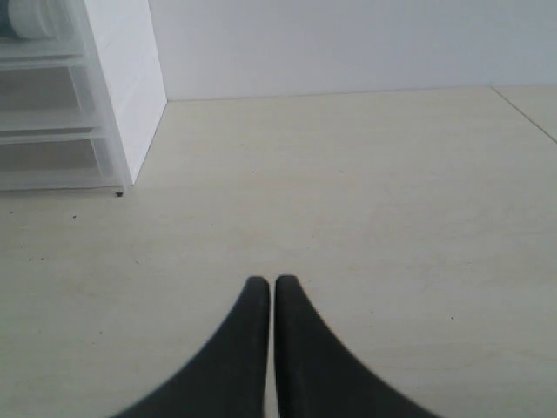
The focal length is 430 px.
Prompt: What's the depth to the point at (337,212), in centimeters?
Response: around 43.4 cm

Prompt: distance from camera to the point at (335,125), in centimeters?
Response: around 59.4 cm

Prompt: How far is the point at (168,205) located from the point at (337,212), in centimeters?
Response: around 17.6 cm

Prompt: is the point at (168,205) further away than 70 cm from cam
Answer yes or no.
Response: no

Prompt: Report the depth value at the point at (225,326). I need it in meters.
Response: around 0.088 m

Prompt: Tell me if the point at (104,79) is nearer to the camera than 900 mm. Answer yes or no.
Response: yes

